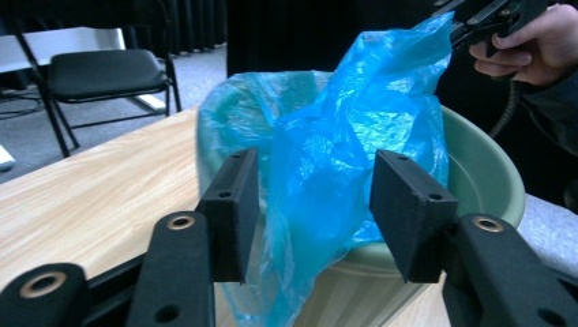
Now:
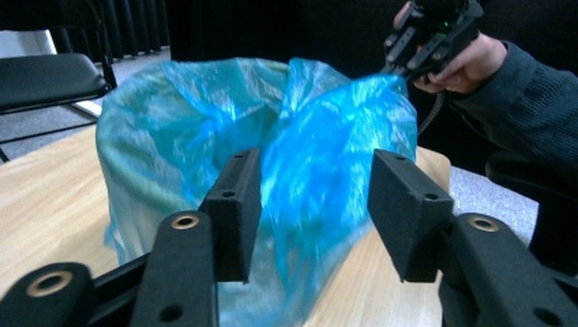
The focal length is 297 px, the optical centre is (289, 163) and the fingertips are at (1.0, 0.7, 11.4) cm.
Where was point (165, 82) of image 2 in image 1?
[247, 93]
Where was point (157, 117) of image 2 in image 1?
[239, 129]
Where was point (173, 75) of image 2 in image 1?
[254, 87]
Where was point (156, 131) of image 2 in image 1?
[239, 142]
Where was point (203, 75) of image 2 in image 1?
[281, 88]
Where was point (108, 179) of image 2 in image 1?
[203, 176]
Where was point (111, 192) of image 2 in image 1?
[202, 185]
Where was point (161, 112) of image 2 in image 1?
[243, 123]
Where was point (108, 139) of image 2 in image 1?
[209, 147]
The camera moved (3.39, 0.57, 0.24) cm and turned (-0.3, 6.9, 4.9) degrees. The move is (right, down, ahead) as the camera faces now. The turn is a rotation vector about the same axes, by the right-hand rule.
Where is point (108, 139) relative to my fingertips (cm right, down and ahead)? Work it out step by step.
Match in image 1: (209, 147)
Lens distortion: small
Corrected for the turn = (209, 147) rotated by (0.3, -6.9, -4.9) degrees = (168, 153)
Parallax in x = 168 − 108 = 60 px
Pixels from centre = 168 − 289 = -121 px
Depth = (focal length × move right − pixels from centre × move ahead) ÷ parallax = (297 × 3.39 − (-121) × 0.24) ÷ 60 = (1006.83 − (-29.04)) ÷ 60 = 1035.87 ÷ 60 = 17.3 cm
Right of the camera = (x − centre x) × depth ÷ focal length = (108 − 289) × 17.3 ÷ 297 = -10.5 cm
Down from the camera = (y − centre y) × depth ÷ focal length = (139 − 163) × 17.3 ÷ 297 = -1.4 cm
Offset = (right, down, depth) − fingertips = (-10.5, -1.4, 17.3) − (1.0, 0.7, 11.4) = (-11.5, -2.1, 5.9) cm
Would the fingertips close on that exact spot? no
